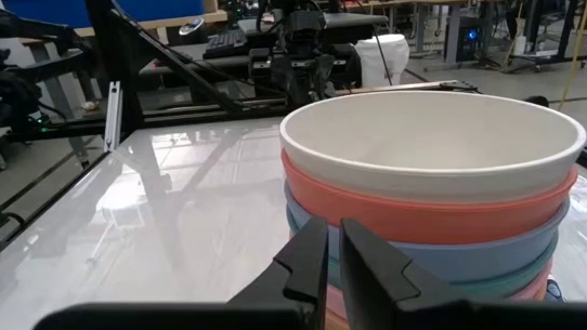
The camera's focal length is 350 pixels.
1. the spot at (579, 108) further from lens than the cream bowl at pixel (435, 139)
yes
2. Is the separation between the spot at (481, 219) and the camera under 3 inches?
no
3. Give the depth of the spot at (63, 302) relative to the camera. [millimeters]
338 millimeters or so.
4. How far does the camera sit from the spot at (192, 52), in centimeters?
It's 140.4 centimeters away.
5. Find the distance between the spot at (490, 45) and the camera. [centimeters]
Close to 531.8 centimeters.
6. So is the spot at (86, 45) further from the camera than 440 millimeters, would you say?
yes
